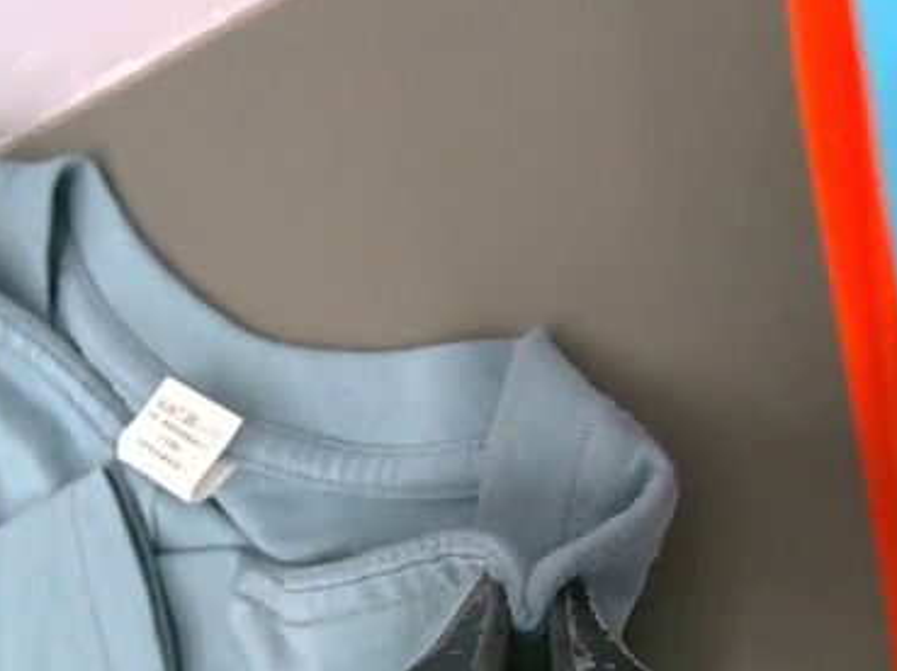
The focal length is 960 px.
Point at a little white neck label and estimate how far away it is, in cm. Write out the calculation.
Pixel: (181, 433)
Edges: (156, 485), (210, 401)
Apparent span = √((210 − 156)² + (485 − 401)²) = 100 px
True span ≈ 2.1 cm
Depth = focal length × true span ÷ apparent span = 960 × 2.1 ÷ 100 = 20.2 cm
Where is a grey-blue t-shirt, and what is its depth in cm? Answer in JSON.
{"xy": [47, 582], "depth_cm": 21.4}
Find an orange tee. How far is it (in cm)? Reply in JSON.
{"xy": [873, 363], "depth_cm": 12.9}
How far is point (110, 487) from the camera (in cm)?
20.5
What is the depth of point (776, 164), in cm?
15.2
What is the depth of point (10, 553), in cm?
22.0
